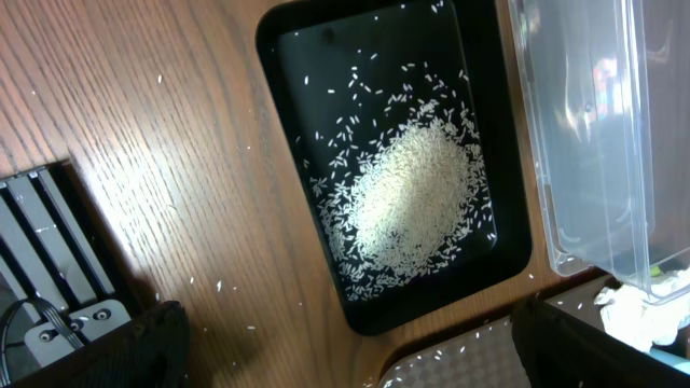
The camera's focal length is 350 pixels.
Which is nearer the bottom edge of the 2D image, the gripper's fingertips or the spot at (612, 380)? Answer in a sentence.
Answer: The spot at (612, 380) is closer to the bottom edge than the gripper's fingertips.
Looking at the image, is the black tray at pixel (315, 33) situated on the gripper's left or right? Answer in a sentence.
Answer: In this image, the black tray sits on the gripper's left.
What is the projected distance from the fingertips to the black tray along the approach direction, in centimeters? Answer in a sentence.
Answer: The gripper's remaining advance to be level with the black tray is 23.6 cm.
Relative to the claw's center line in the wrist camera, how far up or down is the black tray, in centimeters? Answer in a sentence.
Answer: On the wrist cam picture, the black tray is away from where the fingers aim, vertically, by 6.5 cm up.
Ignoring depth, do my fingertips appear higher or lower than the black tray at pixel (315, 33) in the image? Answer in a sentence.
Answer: The fingertips are lower in the image.
